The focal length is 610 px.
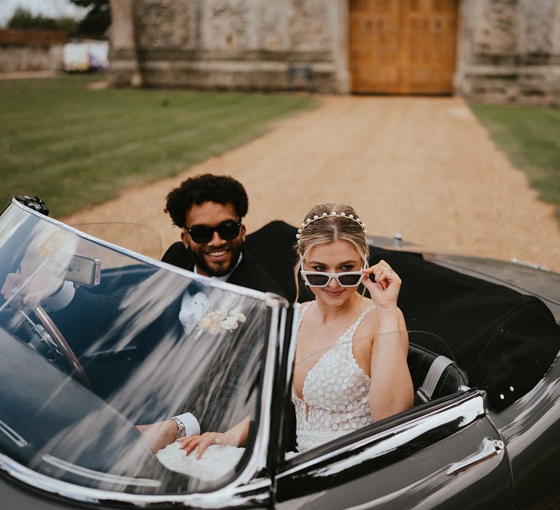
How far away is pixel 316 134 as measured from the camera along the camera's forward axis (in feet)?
45.7

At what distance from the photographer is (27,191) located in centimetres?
805

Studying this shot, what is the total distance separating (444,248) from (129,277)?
17.6 ft

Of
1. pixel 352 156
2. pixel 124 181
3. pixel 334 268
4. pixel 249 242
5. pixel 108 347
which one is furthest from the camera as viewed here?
pixel 352 156

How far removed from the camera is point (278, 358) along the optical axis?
1397 mm

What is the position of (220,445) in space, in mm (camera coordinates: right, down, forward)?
(-148, 475, 1513)

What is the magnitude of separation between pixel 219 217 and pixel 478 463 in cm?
148

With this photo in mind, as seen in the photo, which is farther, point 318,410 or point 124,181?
point 124,181

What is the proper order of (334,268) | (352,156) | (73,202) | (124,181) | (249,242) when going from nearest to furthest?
(334,268) → (249,242) → (73,202) → (124,181) → (352,156)

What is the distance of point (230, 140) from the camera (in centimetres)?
1284

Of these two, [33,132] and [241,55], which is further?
[241,55]

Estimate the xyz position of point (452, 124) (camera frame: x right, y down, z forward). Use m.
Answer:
(4.40, -3.34, 15.50)

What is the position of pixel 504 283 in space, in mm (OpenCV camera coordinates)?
(1064, 133, 2871)

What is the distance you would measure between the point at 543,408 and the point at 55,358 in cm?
151

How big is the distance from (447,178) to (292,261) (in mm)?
7484

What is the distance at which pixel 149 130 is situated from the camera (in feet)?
45.5

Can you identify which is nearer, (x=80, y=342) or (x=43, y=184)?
(x=80, y=342)

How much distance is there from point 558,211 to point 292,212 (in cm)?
358

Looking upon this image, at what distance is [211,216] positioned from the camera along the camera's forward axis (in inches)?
105

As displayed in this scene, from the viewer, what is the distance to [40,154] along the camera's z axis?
1069 cm

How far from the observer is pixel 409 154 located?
1185cm

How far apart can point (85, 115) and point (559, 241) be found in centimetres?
1266

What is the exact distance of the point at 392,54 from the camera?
899 inches
